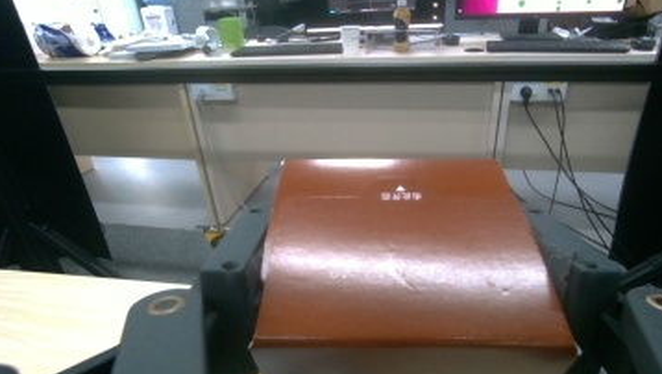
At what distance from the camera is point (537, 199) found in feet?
6.06

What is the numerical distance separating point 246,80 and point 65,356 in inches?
29.39

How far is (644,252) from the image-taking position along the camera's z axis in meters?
1.11

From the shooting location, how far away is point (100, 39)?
1.89 m

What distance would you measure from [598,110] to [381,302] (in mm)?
1559

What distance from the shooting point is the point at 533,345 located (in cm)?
6.2

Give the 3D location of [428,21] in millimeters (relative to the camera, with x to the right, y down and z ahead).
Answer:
(400, -678, 1649)

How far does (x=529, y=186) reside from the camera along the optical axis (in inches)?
76.10

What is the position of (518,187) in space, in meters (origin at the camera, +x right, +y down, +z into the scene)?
(0.932, 0.005, 1.940)

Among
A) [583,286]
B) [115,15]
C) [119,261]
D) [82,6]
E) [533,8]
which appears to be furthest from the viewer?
[115,15]

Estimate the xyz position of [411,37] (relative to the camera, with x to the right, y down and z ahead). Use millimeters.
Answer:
(311, -571, 1548)

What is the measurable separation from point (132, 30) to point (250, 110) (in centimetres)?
132.3

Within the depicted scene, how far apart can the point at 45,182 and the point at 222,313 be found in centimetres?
155.6

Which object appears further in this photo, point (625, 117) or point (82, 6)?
point (82, 6)

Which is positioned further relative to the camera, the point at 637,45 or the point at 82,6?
the point at 82,6

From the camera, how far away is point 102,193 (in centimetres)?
226.0

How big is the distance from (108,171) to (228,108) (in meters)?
1.34

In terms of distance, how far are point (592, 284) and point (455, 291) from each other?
0.02 metres

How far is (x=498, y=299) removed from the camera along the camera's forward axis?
2.70 inches

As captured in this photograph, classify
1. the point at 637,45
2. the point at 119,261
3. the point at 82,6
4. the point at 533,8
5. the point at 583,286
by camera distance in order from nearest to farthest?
the point at 583,286 < the point at 637,45 < the point at 533,8 < the point at 119,261 < the point at 82,6

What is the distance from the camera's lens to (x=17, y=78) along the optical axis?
1.16 metres

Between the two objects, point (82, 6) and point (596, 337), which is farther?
point (82, 6)

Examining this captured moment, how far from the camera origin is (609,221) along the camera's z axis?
162.0 centimetres
